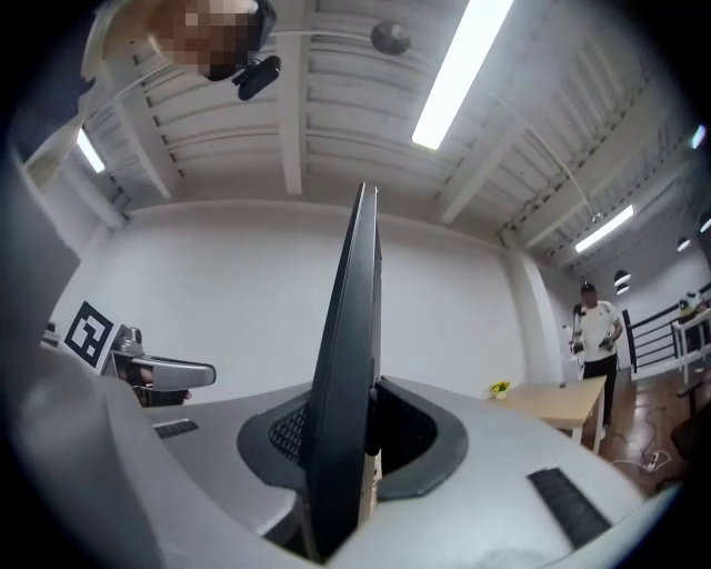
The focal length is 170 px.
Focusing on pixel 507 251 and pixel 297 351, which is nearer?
pixel 297 351

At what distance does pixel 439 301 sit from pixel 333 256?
3.595ft

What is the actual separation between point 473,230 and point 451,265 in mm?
847

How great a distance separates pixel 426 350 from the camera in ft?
4.327

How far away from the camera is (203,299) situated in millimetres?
1031

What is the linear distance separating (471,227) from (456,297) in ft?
4.022

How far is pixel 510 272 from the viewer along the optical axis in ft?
6.868

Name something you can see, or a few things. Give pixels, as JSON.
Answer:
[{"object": "keyboard", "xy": [350, 378]}]

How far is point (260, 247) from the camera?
1310 mm

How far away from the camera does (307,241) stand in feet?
4.717

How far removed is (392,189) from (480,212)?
56.57 inches

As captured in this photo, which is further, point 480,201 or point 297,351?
point 480,201

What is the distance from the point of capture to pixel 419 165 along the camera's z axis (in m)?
1.501

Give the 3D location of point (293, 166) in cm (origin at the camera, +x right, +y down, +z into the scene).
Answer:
(-54.8, -104.3, 124.5)

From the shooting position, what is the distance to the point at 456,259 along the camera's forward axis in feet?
5.981

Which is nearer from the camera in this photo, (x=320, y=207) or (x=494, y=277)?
(x=320, y=207)

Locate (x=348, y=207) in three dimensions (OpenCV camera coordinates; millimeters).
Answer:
(-80, -775, 1586)

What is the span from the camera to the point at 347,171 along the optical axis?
1.584 metres
